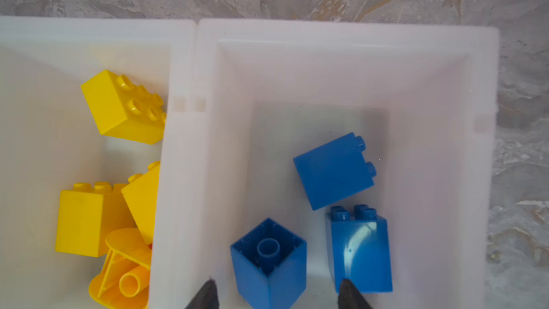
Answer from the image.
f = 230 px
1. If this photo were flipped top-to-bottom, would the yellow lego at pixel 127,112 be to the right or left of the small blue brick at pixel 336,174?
Left.
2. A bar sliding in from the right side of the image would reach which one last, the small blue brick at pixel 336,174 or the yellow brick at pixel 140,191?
The yellow brick.
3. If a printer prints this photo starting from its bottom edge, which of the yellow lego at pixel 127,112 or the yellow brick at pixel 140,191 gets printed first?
The yellow brick.
